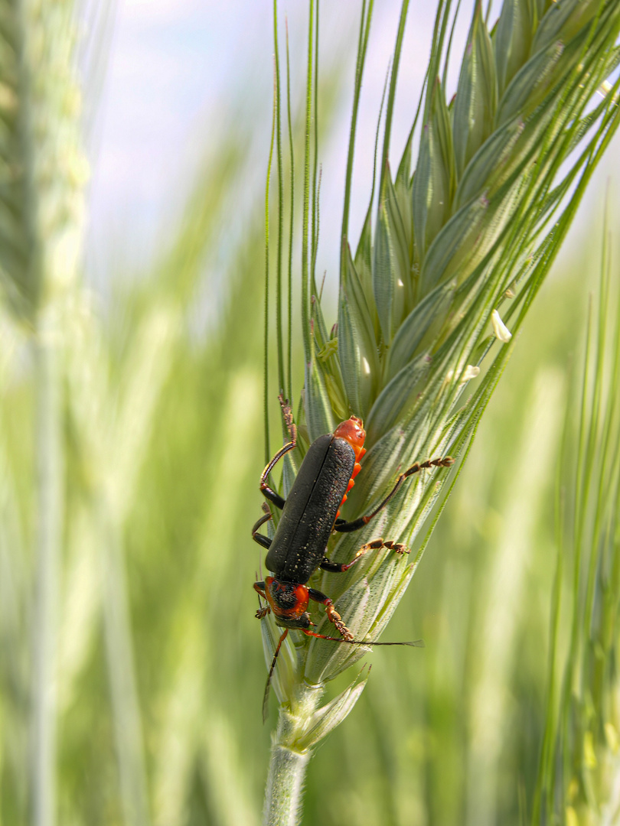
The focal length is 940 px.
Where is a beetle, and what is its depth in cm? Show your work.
Location: (317, 526)
Edge pixels: (267, 694), (347, 420)
Span in the image = sqrt((347 - 267)^2 + (694 - 420)^2) = 285 px
Real span: about 1.9 cm
Depth = focal length * real span / span in the image = 940 * 1.9 / 285 = 6.3 cm
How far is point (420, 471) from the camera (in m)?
0.05
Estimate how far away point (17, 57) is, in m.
0.08
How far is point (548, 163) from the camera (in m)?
0.05
